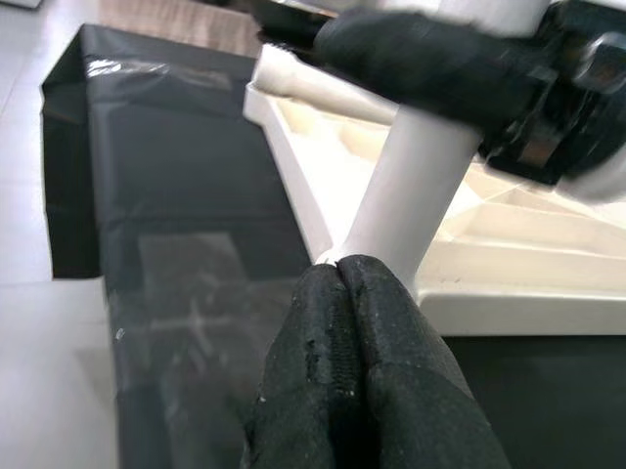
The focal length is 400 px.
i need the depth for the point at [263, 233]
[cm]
The point at [263, 233] sits about 25.9 centimeters away.

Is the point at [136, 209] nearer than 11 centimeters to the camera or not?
no

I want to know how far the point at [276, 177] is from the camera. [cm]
About 32.3 centimeters from the camera.

